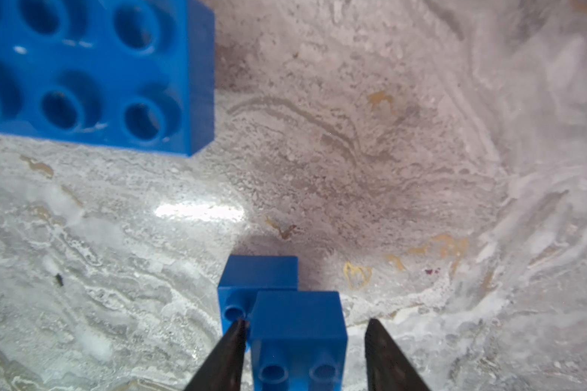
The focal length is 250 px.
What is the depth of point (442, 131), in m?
0.10
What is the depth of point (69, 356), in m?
0.14
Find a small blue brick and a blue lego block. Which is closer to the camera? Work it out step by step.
Small blue brick: pixel (253, 274), depth ≈ 10.4 cm
Blue lego block: pixel (298, 330), depth ≈ 7.9 cm
Comparison: 7.9 < 10.4
Answer: blue lego block
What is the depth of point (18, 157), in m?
0.10
